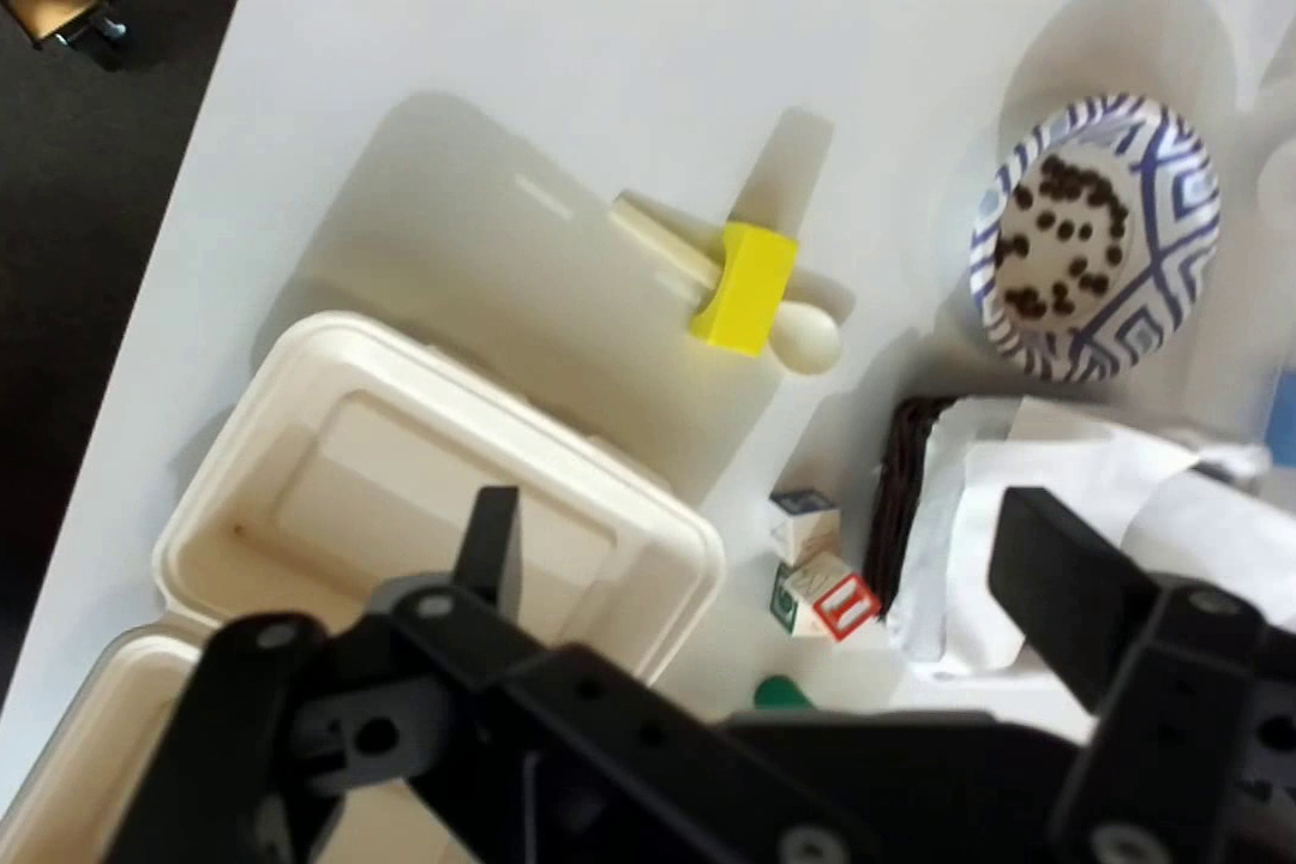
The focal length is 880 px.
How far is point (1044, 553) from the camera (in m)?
0.143
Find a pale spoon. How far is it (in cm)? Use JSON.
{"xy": [804, 339], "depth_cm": 46.8}
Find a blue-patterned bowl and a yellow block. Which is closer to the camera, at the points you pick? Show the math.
Blue-patterned bowl: pixel (1170, 228), depth ≈ 49.0 cm
Yellow block: pixel (748, 289), depth ≈ 42.5 cm
Depths: 42.5 < 49.0
Answer: yellow block
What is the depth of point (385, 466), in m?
0.432
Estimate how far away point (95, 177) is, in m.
1.018
